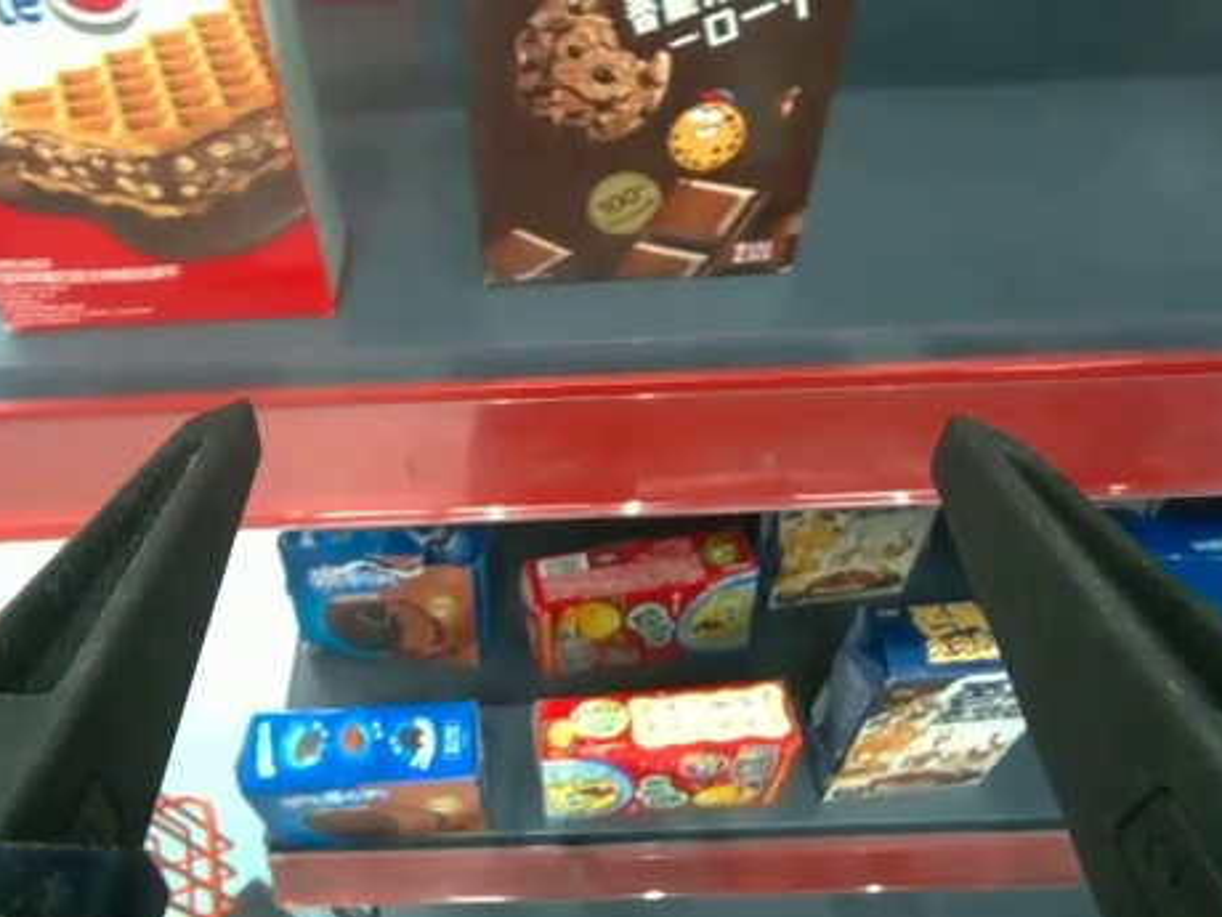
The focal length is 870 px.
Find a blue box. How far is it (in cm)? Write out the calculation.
Position in the image: (386, 586)
Opposite edges: (292, 602), (483, 595)
Span in the image = √((483 - 292)² + (602 - 595)²) = 191 px
Real span ≈ 13.5 cm
Distance = focal length · real span / span in the image = 870 · 13.5 / 191 = 61.5 cm
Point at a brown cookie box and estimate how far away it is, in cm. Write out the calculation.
Position in the image: (641, 187)
Opposite edges: (474, 142), (819, 142)
Span in the image = 819 - 474 = 345 px
Real span ≈ 8.7 cm
Distance = focal length · real span / span in the image = 870 · 8.7 / 345 = 21.9 cm
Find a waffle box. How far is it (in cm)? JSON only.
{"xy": [96, 123], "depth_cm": 20.0}
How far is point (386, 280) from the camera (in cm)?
25.2
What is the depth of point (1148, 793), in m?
0.082
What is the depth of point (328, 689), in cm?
61.1
